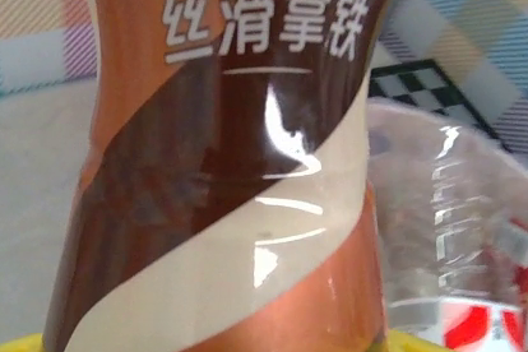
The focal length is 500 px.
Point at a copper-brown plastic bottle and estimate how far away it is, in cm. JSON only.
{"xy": [216, 332], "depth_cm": 5.5}
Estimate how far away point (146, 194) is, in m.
0.06
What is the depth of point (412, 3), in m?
0.90
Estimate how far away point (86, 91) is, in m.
0.69
